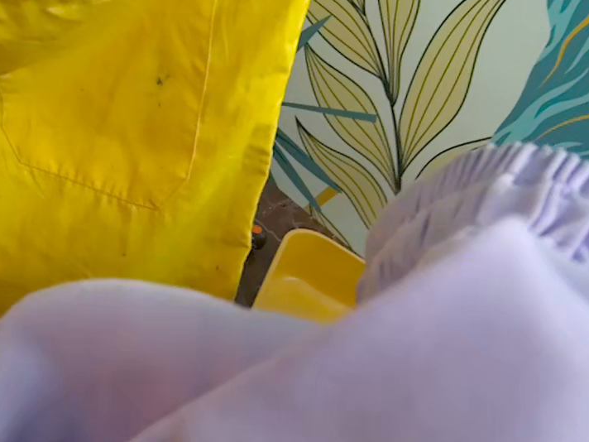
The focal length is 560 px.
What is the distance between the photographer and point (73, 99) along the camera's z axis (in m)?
0.344

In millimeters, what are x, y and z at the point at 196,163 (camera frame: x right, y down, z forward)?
(-57, -29, 319)

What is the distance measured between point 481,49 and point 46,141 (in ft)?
1.808

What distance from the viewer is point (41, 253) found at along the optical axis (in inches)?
13.95

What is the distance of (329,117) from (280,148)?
8.8 centimetres

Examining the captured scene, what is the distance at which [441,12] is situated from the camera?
0.750 metres

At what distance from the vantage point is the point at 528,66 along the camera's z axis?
2.406ft

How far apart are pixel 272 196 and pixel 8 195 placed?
0.504 meters

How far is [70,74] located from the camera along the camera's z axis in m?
0.338

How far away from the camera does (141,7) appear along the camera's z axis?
309 mm

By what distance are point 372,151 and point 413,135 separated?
5.5 centimetres

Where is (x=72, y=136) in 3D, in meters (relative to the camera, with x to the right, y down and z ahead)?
(-0.143, -0.051, 0.348)

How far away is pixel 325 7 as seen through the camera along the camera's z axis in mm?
800

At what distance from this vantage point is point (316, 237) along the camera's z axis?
68.7 cm

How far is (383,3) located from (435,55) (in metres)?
0.087

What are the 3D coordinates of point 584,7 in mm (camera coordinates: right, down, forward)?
(283, -195, 699)

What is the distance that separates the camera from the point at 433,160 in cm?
80.8
